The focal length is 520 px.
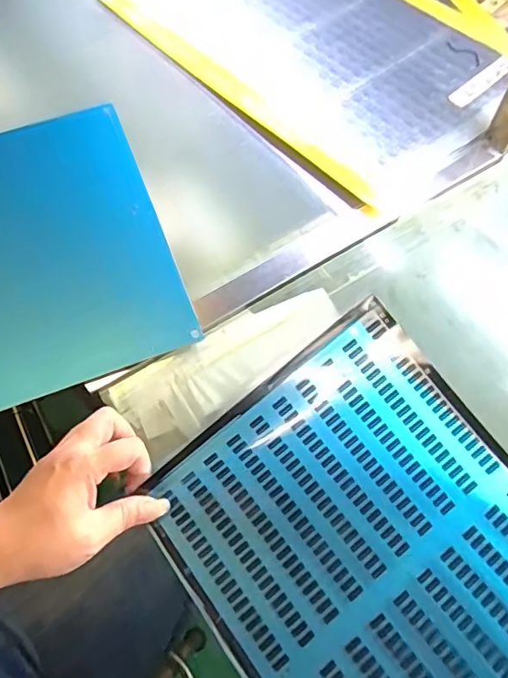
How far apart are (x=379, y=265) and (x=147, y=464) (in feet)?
0.933

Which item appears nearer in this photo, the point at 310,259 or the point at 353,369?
the point at 353,369

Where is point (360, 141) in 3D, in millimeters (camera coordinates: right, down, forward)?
(114, -211, 559)

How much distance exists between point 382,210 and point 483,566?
0.330 metres

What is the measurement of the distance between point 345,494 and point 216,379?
0.466ft

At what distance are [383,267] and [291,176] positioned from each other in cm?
14.1

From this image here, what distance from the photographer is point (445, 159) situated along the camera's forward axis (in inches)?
21.97

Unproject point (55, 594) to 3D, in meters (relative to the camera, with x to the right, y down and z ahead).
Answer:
(-0.172, 0.221, 0.456)

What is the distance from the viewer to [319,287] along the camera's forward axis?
497 millimetres

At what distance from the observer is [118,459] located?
14.67 inches

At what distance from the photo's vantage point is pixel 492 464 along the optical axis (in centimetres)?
39.1

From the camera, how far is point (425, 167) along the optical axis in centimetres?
55.0

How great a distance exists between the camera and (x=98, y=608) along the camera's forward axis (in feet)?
1.530

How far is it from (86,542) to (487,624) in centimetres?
27.0

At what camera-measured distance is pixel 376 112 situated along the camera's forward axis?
0.580 metres

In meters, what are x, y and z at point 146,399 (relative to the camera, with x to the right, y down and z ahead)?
(-0.091, 0.051, 0.441)

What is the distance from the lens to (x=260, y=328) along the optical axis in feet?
1.570

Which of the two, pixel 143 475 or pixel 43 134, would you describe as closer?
pixel 143 475

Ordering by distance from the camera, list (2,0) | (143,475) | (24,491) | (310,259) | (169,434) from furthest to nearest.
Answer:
(2,0)
(310,259)
(169,434)
(143,475)
(24,491)

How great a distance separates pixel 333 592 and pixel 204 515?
0.104 meters

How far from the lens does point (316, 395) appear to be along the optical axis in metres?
0.394

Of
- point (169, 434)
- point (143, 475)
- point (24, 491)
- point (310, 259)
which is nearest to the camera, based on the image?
point (24, 491)

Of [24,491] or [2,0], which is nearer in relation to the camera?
[24,491]
